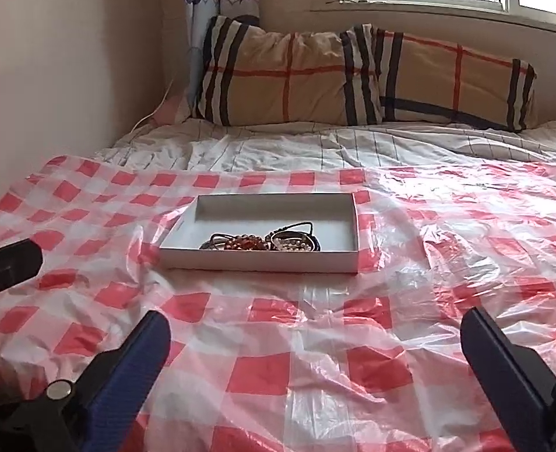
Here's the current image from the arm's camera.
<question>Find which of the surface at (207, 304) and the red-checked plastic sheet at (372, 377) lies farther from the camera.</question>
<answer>surface at (207, 304)</answer>
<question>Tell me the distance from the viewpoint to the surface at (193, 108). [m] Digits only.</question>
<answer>1.225</answer>
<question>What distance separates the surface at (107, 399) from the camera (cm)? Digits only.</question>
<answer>7.4</answer>
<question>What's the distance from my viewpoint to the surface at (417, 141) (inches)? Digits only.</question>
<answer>36.9</answer>
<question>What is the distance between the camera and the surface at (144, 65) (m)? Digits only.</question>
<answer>1.287</answer>
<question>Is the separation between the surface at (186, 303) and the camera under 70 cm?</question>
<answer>yep</answer>
